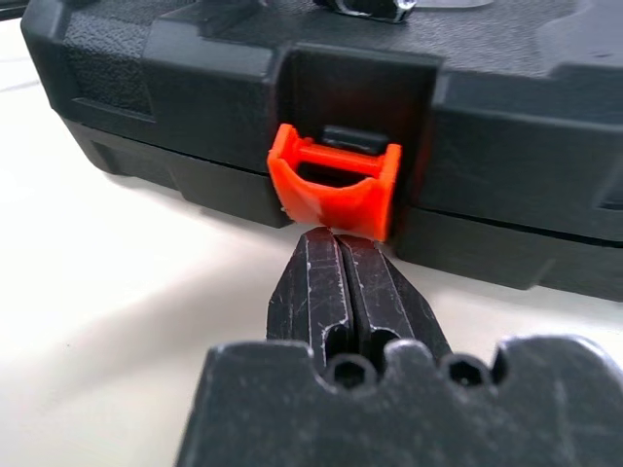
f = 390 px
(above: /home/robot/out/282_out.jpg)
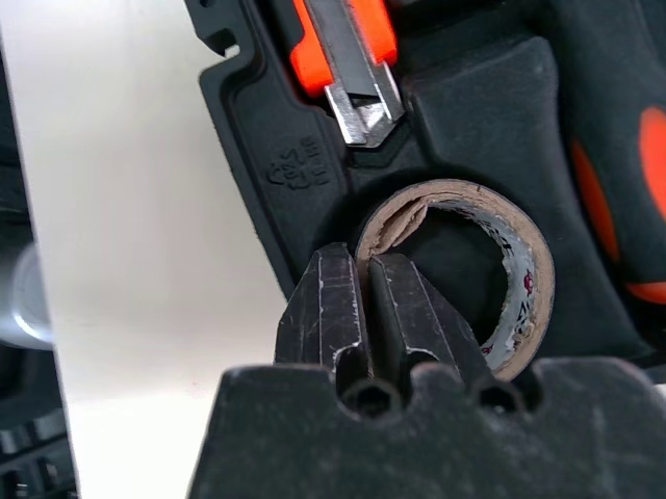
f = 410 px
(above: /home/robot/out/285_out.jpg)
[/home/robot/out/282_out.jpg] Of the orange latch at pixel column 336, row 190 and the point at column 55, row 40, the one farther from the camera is the point at column 55, row 40.
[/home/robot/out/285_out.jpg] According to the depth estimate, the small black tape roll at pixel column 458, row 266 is 0.105 m from the camera.
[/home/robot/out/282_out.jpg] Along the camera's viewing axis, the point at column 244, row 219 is 0.126 m out.
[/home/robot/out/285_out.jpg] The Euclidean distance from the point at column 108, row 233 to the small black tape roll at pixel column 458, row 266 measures 0.114 m.
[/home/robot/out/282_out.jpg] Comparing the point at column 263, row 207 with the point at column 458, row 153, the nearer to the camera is the point at column 458, row 153.
